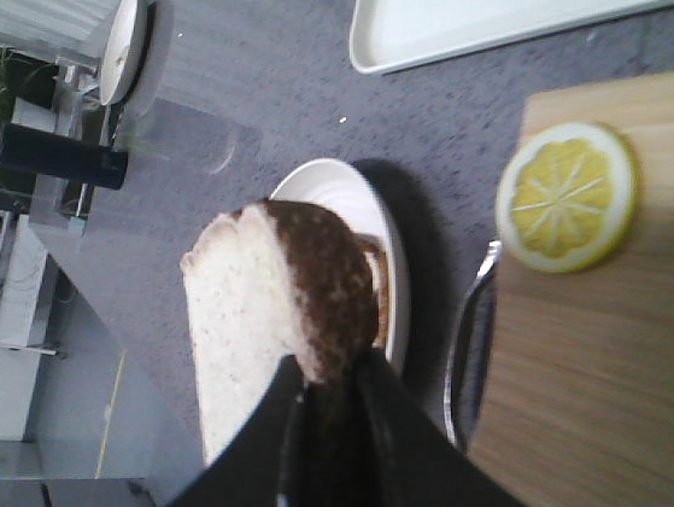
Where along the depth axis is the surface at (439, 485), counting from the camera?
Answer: roughly 7.0 cm
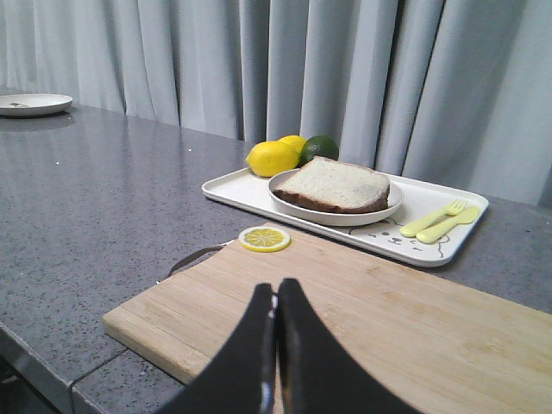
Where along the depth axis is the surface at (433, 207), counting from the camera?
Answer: roughly 63.7 cm
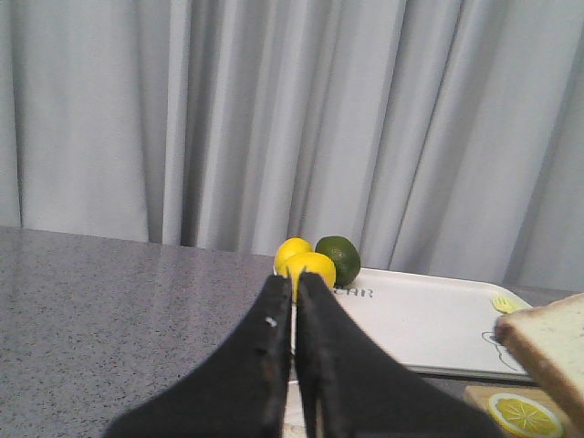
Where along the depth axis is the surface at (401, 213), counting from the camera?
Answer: roughly 77.5 cm
